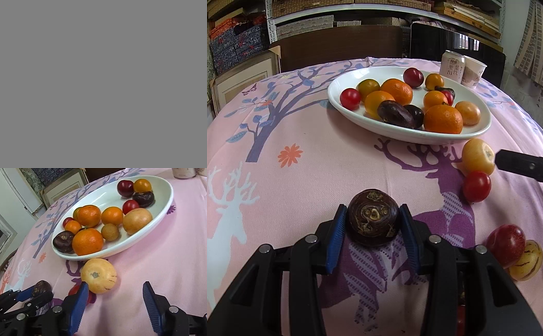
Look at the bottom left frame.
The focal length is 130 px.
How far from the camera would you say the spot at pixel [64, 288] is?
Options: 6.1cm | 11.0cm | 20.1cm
20.1cm
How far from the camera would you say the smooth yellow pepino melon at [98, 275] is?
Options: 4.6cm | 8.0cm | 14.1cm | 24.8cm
14.1cm
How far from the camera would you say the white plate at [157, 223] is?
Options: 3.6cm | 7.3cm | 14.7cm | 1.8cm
14.7cm
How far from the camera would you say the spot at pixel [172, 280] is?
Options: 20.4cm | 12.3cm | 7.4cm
12.3cm
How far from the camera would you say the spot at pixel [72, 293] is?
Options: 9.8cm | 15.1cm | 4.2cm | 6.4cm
15.1cm
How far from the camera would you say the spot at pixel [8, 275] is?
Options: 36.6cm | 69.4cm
36.6cm
